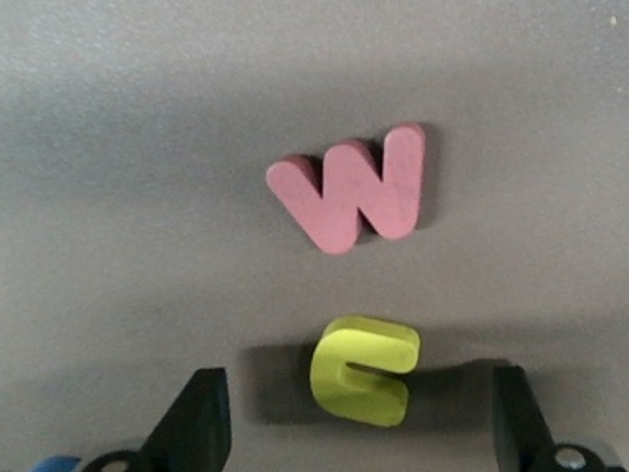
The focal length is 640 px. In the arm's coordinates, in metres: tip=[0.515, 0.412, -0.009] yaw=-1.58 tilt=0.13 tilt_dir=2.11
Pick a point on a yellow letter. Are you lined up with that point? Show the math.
Yellow letter: pixel (356, 394)
Going straight down, the gripper lands at: (360, 390)
Offset right in the image ≈ 0.001 m
Offset up in the image ≈ 0.005 m
Image right, in the arm's axes = (cos(yaw), sin(yaw)) = (cos(-1.58), sin(-1.58)) = (-0.009, -1.000)
Image up, in the arm's axes = (-sin(yaw), cos(yaw)) = (1.000, -0.009)
Move = offset right · image right + offset up · image up = 0.001 · (-0.009, -1.000) + 0.005 · (1.000, -0.009) = (0.005, -0.001) m
Goal = tip + move = (0.515, 0.412) + (0.005, -0.001) = (0.520, 0.411) m
Length of the move = √(0.005² + (-0.001)²) = 0.005 m
Lined up (within 0.02 m)? 0.005 < 0.02, so yes
